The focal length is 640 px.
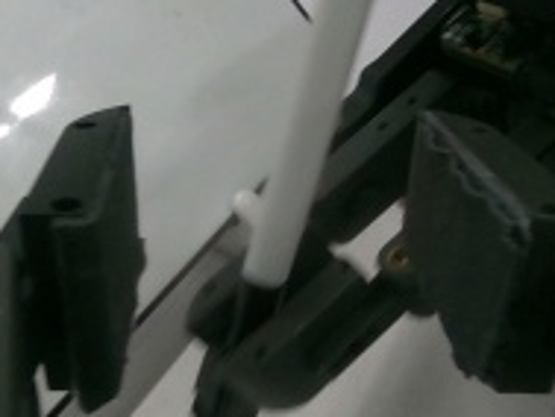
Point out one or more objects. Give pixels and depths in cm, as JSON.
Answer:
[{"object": "marker pen", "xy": [312, 107], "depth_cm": 14.0}]

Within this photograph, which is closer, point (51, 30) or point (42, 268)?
point (42, 268)

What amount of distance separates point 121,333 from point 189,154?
0.552ft

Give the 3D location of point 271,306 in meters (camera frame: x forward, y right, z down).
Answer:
(0.152, -0.002, 0.024)

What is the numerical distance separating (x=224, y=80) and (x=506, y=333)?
21.2 centimetres

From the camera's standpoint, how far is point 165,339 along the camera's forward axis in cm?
25.2

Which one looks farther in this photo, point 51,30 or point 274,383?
point 51,30

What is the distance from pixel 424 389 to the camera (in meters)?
0.246

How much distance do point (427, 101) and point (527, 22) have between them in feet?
0.101

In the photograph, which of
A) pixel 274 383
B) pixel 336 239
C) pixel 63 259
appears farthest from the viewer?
pixel 336 239

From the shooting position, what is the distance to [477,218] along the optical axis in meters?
0.093

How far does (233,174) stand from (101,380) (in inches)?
7.13

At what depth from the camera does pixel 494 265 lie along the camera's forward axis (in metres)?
0.088

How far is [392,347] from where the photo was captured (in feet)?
0.847

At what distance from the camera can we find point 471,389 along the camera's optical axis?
0.812ft

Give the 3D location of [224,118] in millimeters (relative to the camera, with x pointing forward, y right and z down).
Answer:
(272, -23, -38)

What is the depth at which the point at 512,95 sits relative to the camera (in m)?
0.165

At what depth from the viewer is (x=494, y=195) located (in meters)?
0.089
